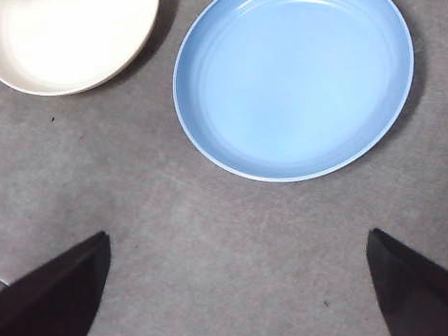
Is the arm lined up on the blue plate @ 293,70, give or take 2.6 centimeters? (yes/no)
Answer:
no
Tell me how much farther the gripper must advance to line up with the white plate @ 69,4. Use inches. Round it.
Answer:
The white plate @ 69,4: 16 inches.
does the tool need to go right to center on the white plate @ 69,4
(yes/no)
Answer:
no
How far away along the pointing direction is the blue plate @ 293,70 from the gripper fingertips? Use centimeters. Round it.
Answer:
Close to 27 centimeters.
